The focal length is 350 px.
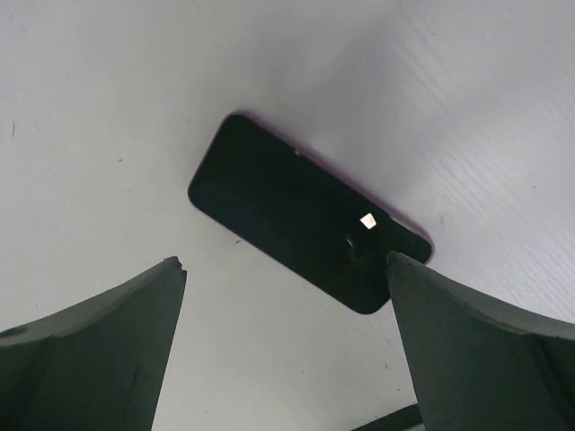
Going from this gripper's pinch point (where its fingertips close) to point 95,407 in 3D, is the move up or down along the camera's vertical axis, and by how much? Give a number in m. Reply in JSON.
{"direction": "down", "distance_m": 0.026}

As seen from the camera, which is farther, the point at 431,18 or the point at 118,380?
the point at 431,18

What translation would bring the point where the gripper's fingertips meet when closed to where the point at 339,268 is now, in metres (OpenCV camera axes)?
(0.034, 0.013, 0.074)

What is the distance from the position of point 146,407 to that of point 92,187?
0.187 m

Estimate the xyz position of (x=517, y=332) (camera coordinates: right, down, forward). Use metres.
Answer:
(0.044, 0.021, 0.066)

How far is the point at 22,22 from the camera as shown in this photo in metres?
0.211

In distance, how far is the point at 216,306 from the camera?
26.6cm

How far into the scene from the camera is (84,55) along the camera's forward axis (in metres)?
0.210

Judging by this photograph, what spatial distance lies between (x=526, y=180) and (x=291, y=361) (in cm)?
20.0

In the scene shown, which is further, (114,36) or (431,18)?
(114,36)

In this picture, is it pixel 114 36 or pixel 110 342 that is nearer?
pixel 110 342

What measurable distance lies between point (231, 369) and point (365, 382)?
10.9 cm

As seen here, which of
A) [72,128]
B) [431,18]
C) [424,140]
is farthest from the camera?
[72,128]

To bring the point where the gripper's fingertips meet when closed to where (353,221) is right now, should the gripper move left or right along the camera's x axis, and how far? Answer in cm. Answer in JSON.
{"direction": "right", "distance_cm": 4.0}

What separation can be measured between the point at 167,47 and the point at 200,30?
0.075ft

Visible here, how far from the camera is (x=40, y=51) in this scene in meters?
0.215

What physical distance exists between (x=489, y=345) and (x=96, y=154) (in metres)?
0.248

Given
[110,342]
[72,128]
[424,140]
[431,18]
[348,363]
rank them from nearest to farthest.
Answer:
[110,342], [431,18], [424,140], [72,128], [348,363]

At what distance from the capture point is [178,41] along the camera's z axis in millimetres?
195

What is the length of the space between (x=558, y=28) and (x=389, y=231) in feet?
0.399

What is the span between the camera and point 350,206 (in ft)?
0.675

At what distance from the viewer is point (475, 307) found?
8.6 cm

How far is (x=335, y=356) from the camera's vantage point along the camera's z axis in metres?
0.260

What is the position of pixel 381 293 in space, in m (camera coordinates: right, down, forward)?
(0.060, 0.047, 0.225)

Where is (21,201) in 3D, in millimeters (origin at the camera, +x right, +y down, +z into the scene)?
(-207, -15, 268)

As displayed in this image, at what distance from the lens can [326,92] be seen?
0.188 meters

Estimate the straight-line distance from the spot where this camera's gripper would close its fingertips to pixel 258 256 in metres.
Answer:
0.093
